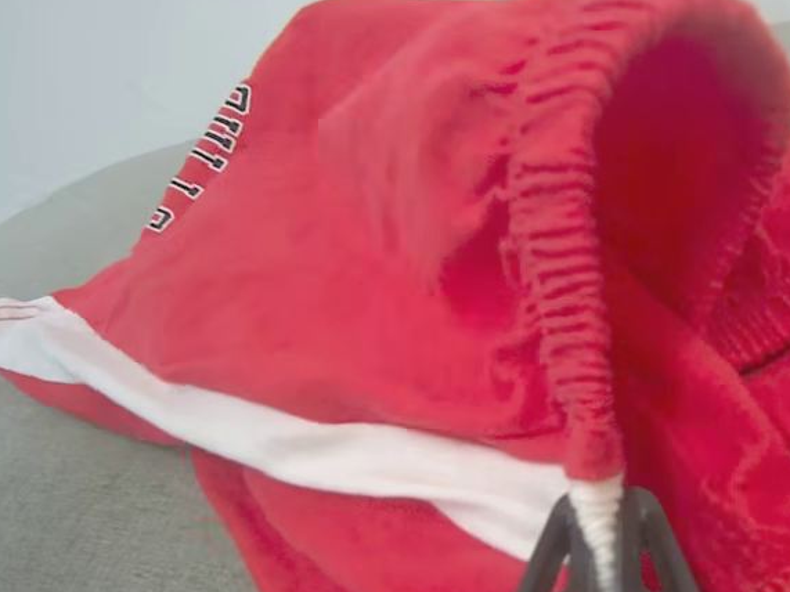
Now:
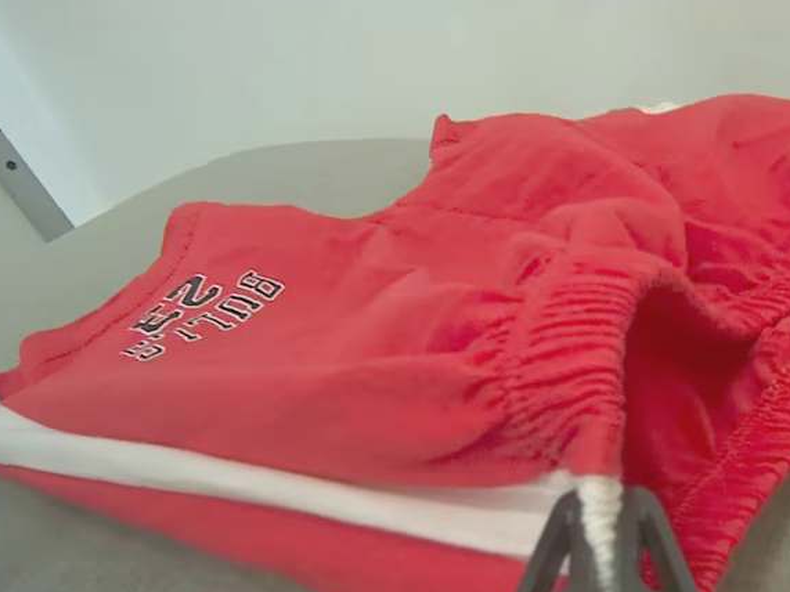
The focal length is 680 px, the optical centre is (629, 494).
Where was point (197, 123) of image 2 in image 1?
[31, 159]
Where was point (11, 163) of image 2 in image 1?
out of view
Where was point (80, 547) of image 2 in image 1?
[68, 440]
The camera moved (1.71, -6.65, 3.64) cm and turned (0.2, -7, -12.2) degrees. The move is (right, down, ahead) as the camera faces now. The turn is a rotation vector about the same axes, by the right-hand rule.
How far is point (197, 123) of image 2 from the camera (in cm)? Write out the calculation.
Match in image 1: (31, 159)
Lens distortion: too large to triangulate
Estimated depth: about 75.8 cm
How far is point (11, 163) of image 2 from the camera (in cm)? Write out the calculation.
Match in image 1: out of view, so can't triangulate
Estimated depth: about 87.6 cm
